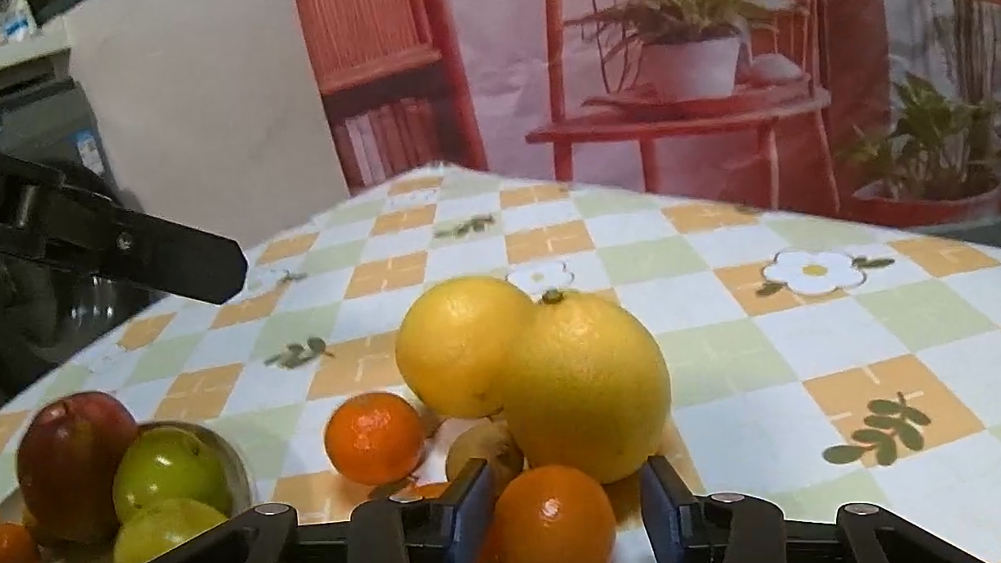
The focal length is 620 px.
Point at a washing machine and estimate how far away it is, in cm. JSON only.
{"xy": [55, 306], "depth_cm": 93.5}
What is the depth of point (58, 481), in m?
0.171
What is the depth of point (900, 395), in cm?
21.0
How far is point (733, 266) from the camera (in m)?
0.324
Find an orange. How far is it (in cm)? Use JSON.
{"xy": [552, 518], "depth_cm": 15.7}
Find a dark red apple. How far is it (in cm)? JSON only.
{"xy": [73, 443], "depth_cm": 17.8}
